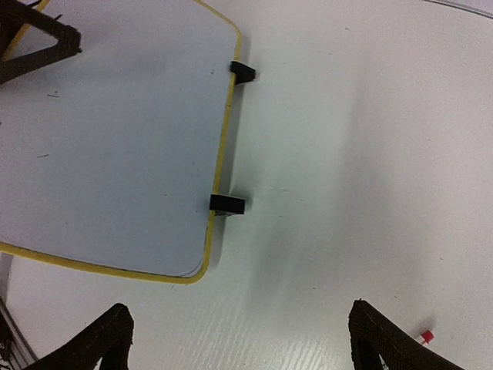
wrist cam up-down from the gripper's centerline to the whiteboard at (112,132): 0.04 metres up
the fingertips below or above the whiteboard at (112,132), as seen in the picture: below
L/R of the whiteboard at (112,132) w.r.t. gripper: left
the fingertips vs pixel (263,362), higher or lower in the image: higher
